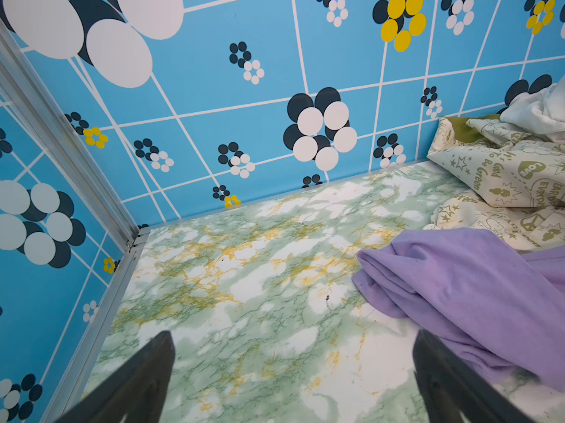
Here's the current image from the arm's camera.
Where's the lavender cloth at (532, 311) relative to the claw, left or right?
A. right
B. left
A.

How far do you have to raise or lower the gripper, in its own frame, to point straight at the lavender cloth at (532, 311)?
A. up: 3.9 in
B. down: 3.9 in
B.

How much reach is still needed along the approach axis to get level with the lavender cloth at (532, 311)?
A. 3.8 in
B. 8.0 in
A.

